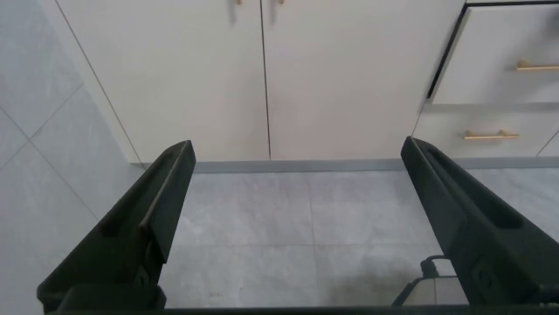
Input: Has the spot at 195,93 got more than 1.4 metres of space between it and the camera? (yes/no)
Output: No
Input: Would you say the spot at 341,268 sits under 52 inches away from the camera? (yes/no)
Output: Yes
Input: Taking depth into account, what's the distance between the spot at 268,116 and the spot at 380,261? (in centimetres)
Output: 50
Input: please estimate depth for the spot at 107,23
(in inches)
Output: 23
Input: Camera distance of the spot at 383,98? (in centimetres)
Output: 72
